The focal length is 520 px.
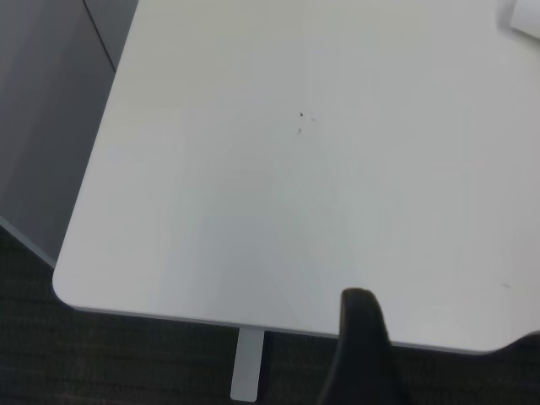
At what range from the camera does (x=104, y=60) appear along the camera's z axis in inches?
40.84

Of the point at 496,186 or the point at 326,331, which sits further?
the point at 496,186

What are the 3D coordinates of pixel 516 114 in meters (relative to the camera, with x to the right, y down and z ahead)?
(0.253, -0.099, 0.548)

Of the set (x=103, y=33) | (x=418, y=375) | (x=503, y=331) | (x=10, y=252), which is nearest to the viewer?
(x=503, y=331)

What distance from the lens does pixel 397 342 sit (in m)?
0.451

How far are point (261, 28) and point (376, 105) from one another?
0.556 ft

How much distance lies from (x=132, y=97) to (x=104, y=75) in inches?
20.98

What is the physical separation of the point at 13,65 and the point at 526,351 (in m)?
1.226

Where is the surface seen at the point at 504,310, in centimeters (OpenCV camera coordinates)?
(20.0, 9.0, 45.7)

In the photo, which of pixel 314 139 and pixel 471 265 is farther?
pixel 314 139

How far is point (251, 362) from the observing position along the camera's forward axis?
1241 millimetres

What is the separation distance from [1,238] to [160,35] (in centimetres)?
103.3

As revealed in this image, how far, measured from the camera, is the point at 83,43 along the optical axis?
3.136 ft

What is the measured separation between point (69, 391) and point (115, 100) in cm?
91.3

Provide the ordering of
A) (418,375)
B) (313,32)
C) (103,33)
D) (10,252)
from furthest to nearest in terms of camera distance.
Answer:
(10,252), (418,375), (103,33), (313,32)

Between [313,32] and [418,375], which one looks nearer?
[313,32]

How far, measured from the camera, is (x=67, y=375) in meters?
1.245

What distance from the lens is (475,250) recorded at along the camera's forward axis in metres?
0.483

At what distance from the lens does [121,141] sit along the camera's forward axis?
547 mm

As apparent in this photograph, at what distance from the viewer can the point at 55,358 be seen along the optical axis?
1265 millimetres

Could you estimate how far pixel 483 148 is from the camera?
53.1cm

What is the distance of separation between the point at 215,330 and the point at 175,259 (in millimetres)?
835

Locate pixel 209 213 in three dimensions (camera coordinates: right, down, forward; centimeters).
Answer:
(-6.5, 0.4, 50.7)
